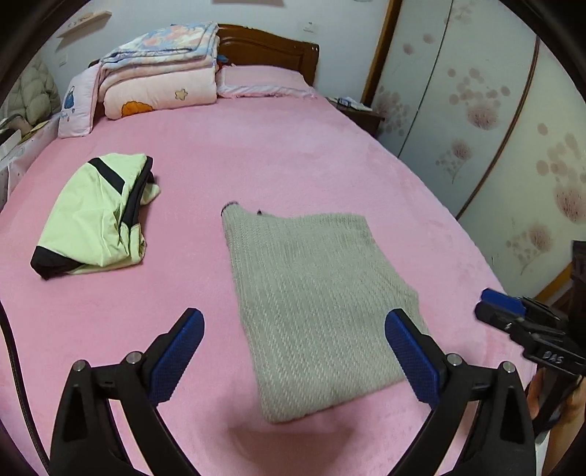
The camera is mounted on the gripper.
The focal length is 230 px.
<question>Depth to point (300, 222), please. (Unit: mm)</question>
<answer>Its depth is about 400 millimetres.</answer>
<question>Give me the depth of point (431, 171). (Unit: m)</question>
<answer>It's about 1.245 metres away.</answer>
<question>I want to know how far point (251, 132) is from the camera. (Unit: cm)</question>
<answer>That's 72.3 centimetres.</answer>
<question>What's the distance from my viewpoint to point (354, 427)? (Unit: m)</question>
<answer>It's 0.209 metres away.</answer>
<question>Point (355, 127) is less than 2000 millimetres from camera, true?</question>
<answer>Yes.</answer>
